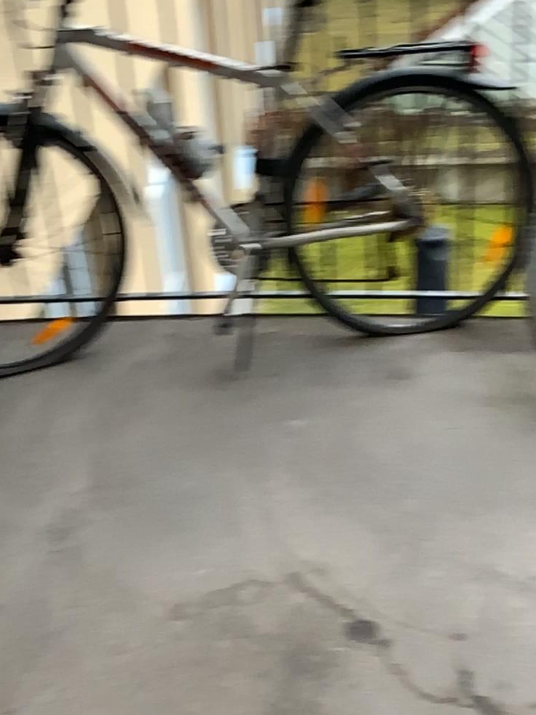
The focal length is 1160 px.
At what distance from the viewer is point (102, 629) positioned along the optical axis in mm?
2118

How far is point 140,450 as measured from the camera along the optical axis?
2.70 meters

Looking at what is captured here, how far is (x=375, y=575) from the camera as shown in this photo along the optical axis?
7.21ft

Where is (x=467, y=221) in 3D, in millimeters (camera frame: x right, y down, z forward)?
(524, -354, 3057)

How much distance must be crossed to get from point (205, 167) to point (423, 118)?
1.86 feet

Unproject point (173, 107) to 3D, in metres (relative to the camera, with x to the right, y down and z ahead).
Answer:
(-0.23, -0.62, 2.98)

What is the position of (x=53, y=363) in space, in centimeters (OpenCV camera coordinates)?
(-58, 2, 316)

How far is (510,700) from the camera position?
1861 mm

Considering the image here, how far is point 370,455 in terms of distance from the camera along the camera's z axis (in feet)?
8.52

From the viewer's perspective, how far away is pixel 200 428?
2768 mm

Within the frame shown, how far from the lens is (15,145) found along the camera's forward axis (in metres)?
2.93

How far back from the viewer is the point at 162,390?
297 cm

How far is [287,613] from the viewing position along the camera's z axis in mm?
2115

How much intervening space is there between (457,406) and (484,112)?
30.6 inches
